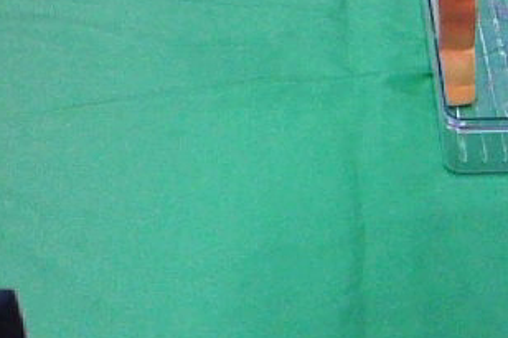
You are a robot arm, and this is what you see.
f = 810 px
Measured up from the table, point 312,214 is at 0.0 centimeters.
